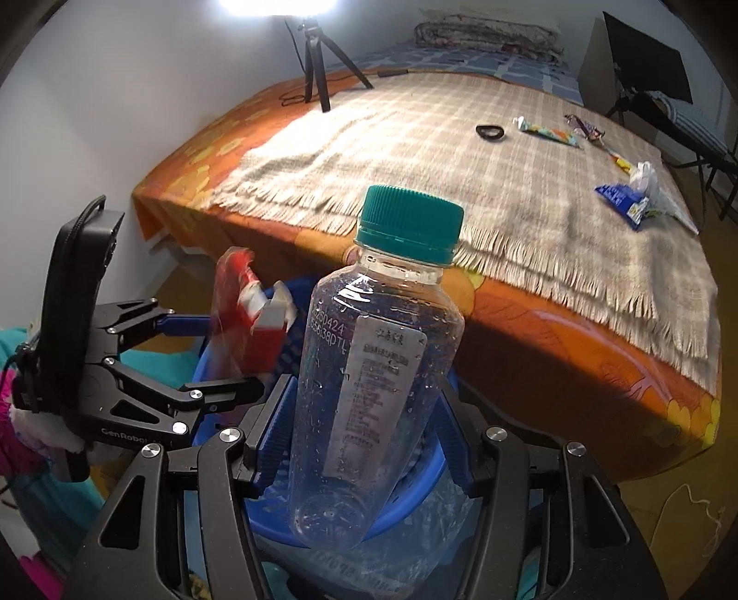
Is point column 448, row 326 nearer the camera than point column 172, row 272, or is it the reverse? point column 448, row 326
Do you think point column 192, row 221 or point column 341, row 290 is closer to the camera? point column 341, row 290
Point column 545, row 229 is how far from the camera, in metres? 0.200m
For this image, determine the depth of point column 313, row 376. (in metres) 0.093m
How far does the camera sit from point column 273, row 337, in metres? 0.156m
